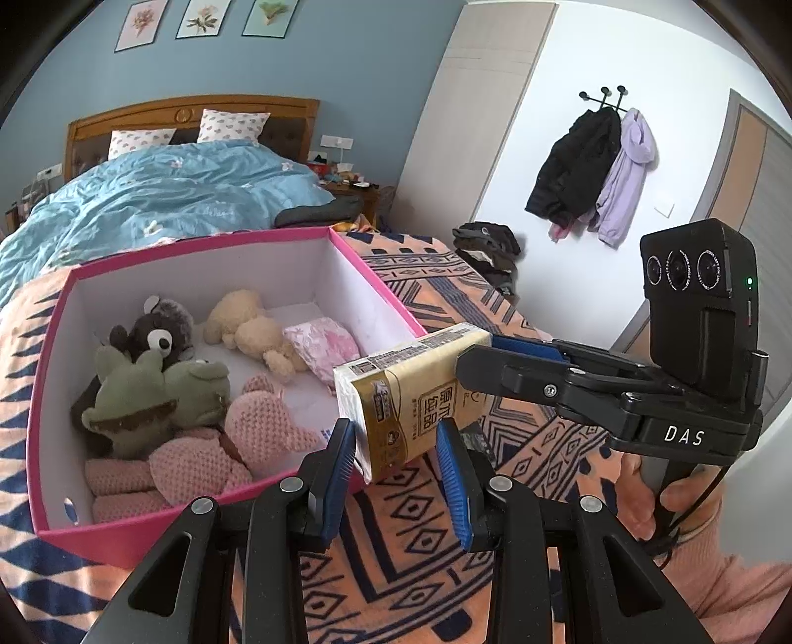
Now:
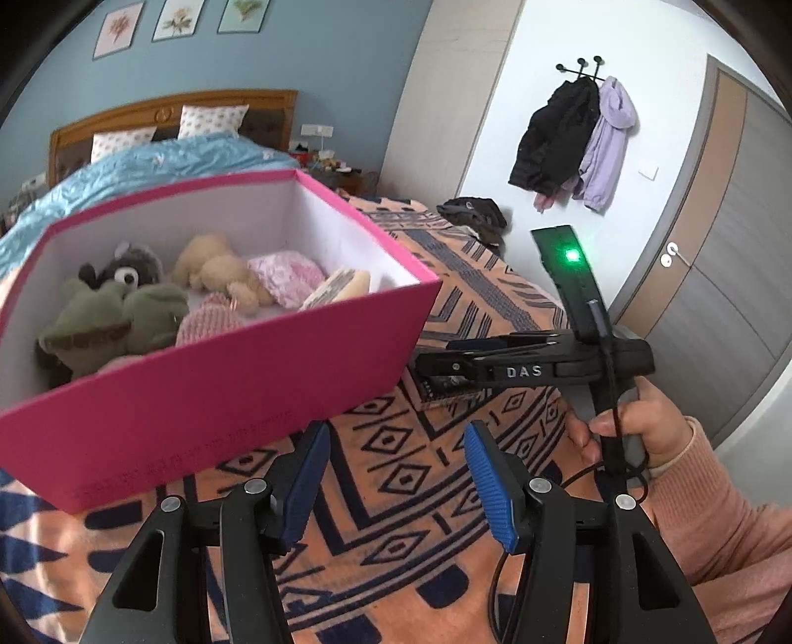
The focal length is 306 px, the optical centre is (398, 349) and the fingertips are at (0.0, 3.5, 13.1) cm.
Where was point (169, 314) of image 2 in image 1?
[213, 395]
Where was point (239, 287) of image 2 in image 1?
[276, 357]
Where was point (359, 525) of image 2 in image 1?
[388, 579]
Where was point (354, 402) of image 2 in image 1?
[385, 473]
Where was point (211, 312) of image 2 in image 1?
[261, 405]
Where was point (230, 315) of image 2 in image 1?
[279, 406]
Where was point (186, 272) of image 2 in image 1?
[219, 331]
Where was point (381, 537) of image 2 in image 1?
[405, 588]
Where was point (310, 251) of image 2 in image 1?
[342, 315]
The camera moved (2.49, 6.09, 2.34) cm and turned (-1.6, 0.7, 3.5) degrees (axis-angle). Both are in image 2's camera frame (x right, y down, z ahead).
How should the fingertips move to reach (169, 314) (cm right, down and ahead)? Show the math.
Match in image 1: (213, 395)
Lens distortion: too large to triangulate
Depth by eye ≈ 16.9 cm
Right of the camera ≈ -16.1 cm
Down from the camera ≈ -2.4 cm
Offset = (right, down, depth) - fingertips = (-16.1, -2.4, 16.9) - (0.0, 3.5, 13.1) = (-16.1, -5.9, 3.8) cm
If I closed now, would that point be between the fingertips? no
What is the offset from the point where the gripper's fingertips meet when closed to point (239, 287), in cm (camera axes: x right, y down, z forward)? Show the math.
Match in image 1: (276, 357)
Lens distortion: too large to triangulate
Depth by eye ≈ 23.9 cm
Right of the camera ≈ -13.9 cm
Down from the camera ≈ -5.4 cm
Offset = (right, down, depth) - fingertips = (-13.9, -5.4, 23.9) - (0.0, 3.5, 13.1) = (-13.9, -8.9, 10.8) cm
If I closed now, would that point be between the fingertips? no
